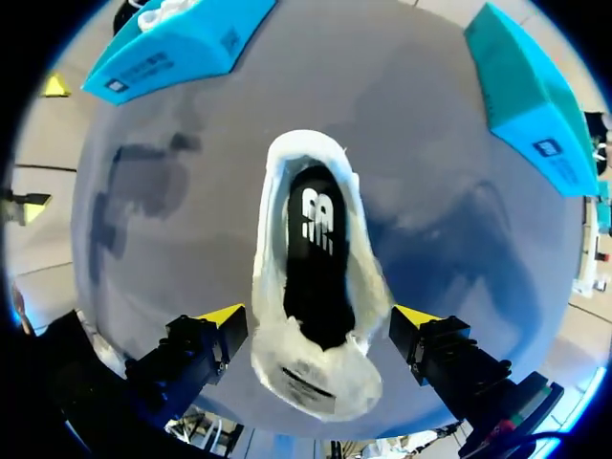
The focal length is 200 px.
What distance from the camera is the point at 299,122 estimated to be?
211 mm

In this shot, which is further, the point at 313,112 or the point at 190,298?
the point at 190,298

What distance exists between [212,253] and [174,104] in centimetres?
25.6

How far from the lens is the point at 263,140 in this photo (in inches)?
8.42

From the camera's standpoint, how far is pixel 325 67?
0.661 ft

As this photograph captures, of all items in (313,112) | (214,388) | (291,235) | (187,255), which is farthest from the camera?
(214,388)

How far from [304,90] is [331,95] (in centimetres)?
3.5

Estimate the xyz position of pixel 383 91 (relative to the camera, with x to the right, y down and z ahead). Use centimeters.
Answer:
(8.4, -18.7, 20.3)

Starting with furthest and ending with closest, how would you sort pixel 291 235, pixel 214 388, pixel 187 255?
pixel 214 388 > pixel 187 255 > pixel 291 235

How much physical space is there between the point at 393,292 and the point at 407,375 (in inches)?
6.31

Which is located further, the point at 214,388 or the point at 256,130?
the point at 214,388

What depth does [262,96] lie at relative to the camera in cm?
20.8

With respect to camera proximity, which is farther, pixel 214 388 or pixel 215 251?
pixel 214 388

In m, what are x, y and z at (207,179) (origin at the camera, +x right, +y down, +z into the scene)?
(-0.142, -0.071, 0.220)

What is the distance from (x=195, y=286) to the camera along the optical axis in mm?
233

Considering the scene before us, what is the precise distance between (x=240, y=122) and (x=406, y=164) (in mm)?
211

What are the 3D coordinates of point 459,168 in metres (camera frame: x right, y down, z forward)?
(0.187, -0.088, 0.210)

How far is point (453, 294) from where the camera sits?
226 millimetres

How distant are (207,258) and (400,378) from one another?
1.096ft

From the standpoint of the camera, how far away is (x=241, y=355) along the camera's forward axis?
0.788ft

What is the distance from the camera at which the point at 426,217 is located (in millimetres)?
218

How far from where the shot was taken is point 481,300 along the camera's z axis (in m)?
0.226

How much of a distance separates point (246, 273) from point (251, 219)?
0.066 metres
